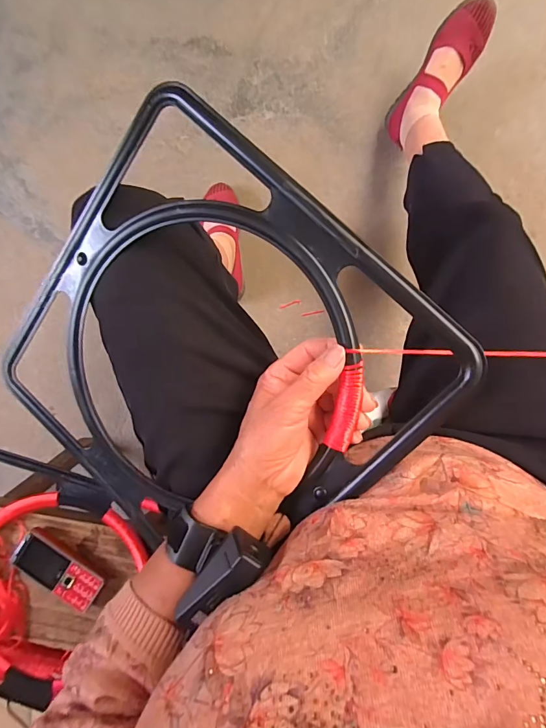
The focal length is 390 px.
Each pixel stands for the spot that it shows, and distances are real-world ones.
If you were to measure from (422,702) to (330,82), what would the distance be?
1023 millimetres

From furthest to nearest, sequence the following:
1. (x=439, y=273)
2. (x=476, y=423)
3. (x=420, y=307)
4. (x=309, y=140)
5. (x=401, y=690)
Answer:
(x=309, y=140)
(x=439, y=273)
(x=476, y=423)
(x=420, y=307)
(x=401, y=690)

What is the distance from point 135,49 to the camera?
895 millimetres

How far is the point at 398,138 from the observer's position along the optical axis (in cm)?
77.2

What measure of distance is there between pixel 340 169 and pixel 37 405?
742 millimetres

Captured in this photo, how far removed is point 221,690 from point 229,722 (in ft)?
0.048

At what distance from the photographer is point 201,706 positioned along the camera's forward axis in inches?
7.46

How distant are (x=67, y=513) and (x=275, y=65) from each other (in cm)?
97.0

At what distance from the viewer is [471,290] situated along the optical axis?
1.471 feet

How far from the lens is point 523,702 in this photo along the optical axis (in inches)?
5.94

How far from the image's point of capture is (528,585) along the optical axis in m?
0.185

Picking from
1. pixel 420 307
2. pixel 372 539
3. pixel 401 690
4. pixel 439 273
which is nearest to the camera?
pixel 401 690

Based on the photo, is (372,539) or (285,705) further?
(372,539)

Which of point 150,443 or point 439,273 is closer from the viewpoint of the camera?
point 150,443

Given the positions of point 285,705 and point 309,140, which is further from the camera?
point 309,140

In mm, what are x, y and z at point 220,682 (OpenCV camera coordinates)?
(-25, 157, 193)

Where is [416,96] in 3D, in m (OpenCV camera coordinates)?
(0.270, -0.496, 0.708)

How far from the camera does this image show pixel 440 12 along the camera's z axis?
808mm

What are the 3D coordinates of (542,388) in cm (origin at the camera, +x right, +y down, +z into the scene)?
(27.6, 2.4, 38.3)

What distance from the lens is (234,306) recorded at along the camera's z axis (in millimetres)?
394

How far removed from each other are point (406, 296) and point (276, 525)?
0.693 feet

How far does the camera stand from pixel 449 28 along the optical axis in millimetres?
659

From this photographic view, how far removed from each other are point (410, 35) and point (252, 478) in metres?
1.003
